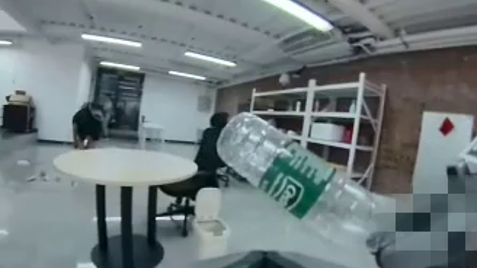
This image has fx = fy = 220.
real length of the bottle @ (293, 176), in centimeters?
16.2 cm.
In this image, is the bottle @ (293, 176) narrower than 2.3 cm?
No.
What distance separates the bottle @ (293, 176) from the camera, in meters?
0.181 m.
